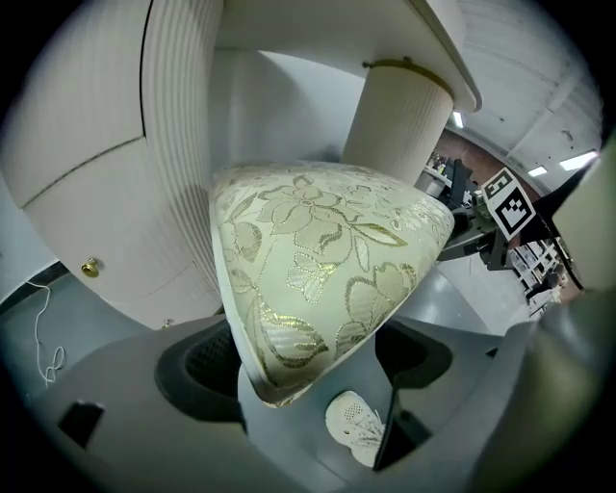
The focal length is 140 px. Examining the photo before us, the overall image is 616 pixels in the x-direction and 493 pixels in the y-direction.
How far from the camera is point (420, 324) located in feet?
0.251

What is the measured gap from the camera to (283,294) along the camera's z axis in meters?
0.080

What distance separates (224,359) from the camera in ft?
0.228

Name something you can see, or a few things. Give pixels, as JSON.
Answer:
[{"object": "ribbed white pedestal", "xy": [397, 121]}]
